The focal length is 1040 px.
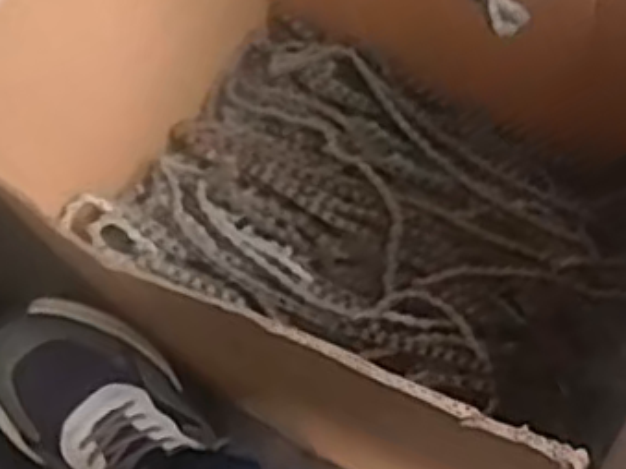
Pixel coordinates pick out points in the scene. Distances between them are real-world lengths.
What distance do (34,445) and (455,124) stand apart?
1.407ft

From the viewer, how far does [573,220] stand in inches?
30.85

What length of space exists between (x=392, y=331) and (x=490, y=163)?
17.4 centimetres

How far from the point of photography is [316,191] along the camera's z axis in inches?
33.45

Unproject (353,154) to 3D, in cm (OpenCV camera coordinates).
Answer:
(3.5, -6.6, 84.5)

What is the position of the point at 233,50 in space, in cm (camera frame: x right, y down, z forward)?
(-6.6, -15.9, 90.3)

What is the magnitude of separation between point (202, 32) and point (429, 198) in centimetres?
23.0

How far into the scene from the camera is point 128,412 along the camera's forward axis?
71.1 centimetres

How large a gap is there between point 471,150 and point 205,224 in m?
0.23

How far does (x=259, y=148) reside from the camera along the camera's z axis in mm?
879

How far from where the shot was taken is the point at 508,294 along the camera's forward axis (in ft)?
2.53

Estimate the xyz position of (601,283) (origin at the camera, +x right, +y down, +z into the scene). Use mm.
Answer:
(216, 36, 759)

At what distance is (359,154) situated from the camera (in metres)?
0.84

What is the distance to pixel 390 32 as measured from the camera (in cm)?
87.4

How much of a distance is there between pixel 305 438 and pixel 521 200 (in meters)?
0.27

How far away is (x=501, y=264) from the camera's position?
0.78m

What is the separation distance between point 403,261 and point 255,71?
21.2 cm

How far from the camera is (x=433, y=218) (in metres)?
0.82
